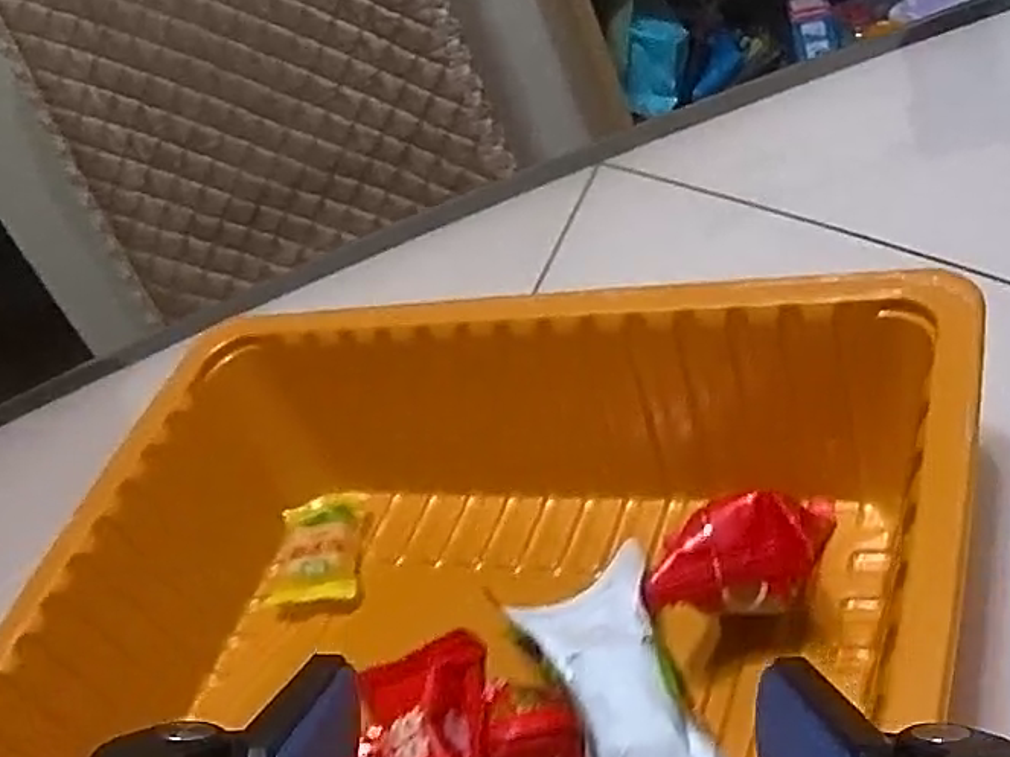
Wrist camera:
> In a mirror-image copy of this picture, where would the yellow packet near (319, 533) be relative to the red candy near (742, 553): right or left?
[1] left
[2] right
[2] right
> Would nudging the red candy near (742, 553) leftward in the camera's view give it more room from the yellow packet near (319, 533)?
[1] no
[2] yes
[1] no
